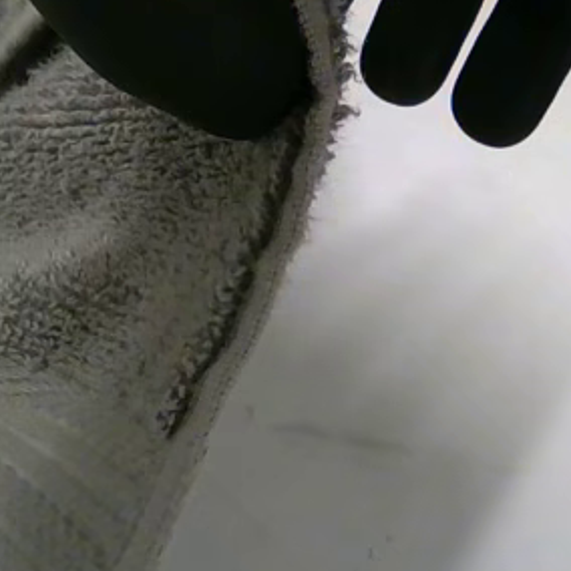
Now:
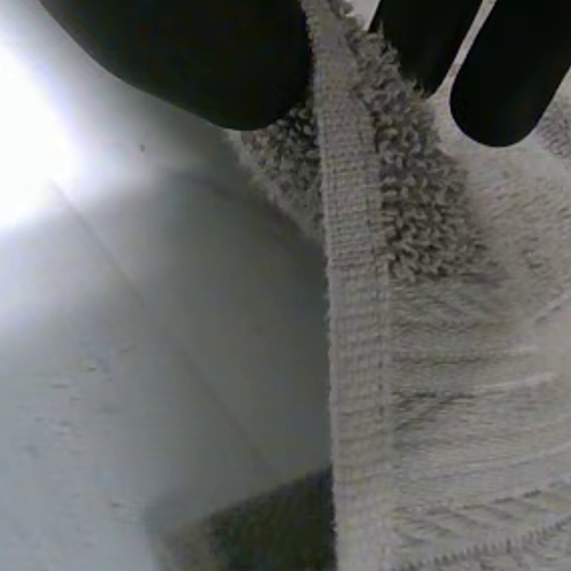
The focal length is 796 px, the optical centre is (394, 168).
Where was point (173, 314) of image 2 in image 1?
[309, 559]
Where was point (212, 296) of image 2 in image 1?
[334, 534]
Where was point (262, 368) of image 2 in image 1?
out of view
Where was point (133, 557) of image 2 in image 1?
out of view
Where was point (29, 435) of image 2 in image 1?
out of view
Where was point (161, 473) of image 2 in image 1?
out of view
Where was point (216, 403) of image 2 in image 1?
out of view
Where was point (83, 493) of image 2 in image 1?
out of view
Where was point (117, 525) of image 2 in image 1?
out of view
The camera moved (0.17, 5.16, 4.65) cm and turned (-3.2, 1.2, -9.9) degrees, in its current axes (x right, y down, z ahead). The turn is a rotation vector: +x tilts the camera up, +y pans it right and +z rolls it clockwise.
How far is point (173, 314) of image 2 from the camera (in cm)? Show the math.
Match in image 1: (309, 559)
Lens distortion: small
Without the rotation = (309, 559) rotated by (3.2, -1.2, 9.9) degrees = (234, 485)
Shift in y = 485 − 314 = 171 px
Pixels from centre = 485 − 168 = 317 px
Depth = (focal length × move down − pixels from centre × move ahead) ÷ shift = (796 × 5.16 − 317 × 4.65) ÷ 171 = (4107.36 − 1474.05) ÷ 171 = 2633.31 ÷ 171 = 15.4 cm
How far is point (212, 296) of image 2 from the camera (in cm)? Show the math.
Match in image 1: (334, 534)
Lens distortion: small
Without the rotation = (334, 534) rotated by (3.2, -1.2, 9.9) degrees = (262, 466)
Shift in y = 466 − 296 = 170 px
Pixels from centre = 466 − 168 = 298 px
Depth = (focal length × move down − pixels from centre × move ahead) ÷ shift = (796 × 5.16 − 298 × 4.65) ÷ 170 = (4107.36 − 1385.7) ÷ 170 = 2721.66 ÷ 170 = 16.0 cm
